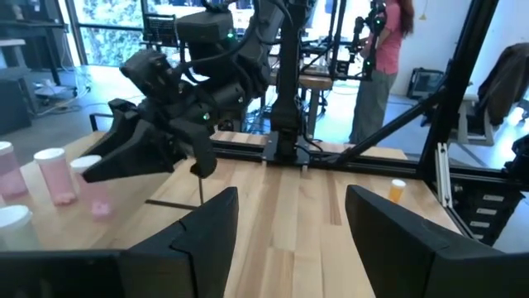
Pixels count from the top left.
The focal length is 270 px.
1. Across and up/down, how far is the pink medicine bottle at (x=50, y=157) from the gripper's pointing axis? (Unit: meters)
Left 0.234 m, down 0.044 m.
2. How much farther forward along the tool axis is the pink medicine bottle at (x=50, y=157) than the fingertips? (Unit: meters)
Roughly 0.157 m.
